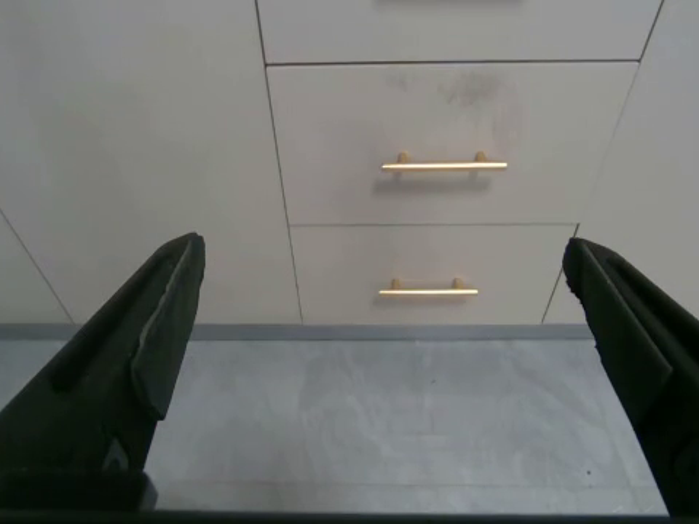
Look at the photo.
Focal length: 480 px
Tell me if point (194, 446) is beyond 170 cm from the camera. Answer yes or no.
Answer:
no
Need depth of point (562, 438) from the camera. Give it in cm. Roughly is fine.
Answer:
~76 cm
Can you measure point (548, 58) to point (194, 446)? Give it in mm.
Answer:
~691 mm
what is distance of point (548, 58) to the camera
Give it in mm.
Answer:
~501 mm
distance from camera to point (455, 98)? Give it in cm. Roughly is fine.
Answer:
~53 cm
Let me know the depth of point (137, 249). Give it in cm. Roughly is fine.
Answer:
~72 cm
